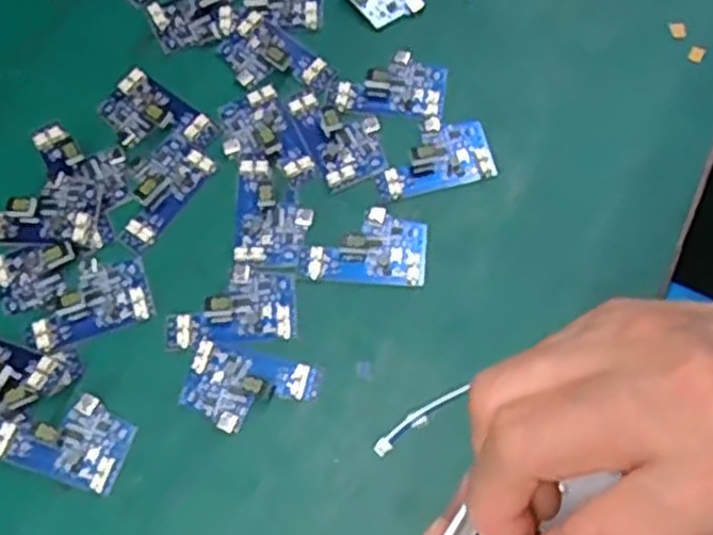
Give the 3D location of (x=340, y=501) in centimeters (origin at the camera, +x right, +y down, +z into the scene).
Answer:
(-0.7, 10.0, 34.8)

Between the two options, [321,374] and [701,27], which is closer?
[321,374]

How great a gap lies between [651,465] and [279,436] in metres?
0.187

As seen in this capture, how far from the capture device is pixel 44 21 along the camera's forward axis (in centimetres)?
44.6

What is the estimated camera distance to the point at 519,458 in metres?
0.215

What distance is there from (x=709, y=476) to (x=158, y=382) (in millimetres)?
246

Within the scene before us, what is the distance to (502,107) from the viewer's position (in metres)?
0.409

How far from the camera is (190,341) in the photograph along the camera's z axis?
0.374 m

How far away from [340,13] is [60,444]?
0.257 m

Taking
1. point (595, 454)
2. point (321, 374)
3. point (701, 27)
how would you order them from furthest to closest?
point (701, 27) → point (321, 374) → point (595, 454)

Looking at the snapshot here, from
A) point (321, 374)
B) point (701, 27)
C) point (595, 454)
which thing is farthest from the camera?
point (701, 27)

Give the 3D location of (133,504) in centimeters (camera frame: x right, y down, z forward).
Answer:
(-9.5, 10.1, 35.1)

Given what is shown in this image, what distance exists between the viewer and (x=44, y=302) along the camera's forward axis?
15.20 inches

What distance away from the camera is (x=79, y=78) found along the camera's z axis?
43.1 cm

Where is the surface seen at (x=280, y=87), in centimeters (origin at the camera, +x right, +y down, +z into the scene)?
(-3.9, -9.2, 41.8)

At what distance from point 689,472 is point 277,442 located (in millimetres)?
197

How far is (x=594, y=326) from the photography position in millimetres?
236

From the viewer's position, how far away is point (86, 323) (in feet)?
1.249

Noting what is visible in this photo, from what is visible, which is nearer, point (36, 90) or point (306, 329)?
point (306, 329)

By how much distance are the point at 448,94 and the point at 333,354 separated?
14.7cm

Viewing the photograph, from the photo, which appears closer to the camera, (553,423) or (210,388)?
(553,423)

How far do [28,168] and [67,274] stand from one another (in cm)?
6.2

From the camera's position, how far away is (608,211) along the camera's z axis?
1.277 ft
